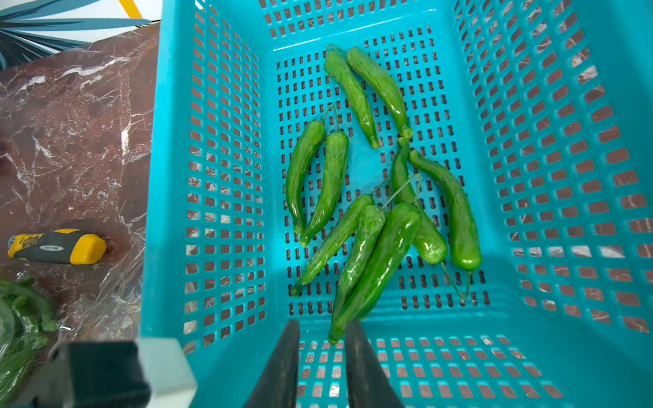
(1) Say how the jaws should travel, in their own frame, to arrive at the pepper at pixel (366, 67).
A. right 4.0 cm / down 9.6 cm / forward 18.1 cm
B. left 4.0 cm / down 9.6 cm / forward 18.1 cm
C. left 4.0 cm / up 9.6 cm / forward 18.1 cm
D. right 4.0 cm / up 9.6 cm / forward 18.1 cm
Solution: D.
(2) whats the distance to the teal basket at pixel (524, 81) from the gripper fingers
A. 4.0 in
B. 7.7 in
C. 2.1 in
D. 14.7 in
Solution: B.
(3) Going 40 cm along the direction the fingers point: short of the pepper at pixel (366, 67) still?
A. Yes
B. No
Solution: B.
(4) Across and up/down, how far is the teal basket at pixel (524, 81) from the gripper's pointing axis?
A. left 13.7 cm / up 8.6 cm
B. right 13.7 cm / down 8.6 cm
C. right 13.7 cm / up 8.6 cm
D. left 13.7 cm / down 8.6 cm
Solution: C.
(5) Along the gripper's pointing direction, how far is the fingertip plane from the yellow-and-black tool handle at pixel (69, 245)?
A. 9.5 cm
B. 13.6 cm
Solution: B.
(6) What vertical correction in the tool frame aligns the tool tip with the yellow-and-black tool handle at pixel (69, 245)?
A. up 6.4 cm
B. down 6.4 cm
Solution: B.
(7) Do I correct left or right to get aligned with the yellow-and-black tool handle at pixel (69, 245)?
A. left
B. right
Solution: A.
